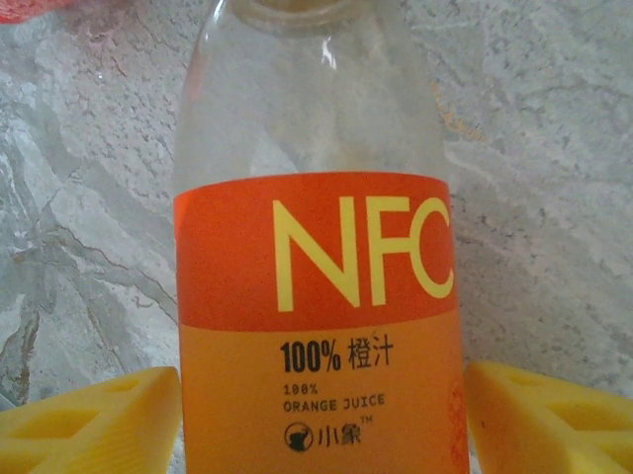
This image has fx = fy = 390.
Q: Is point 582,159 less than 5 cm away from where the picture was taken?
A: No.
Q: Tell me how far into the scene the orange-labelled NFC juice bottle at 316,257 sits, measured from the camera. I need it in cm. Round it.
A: 6 cm.
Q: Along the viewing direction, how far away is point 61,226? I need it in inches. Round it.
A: 6 in.
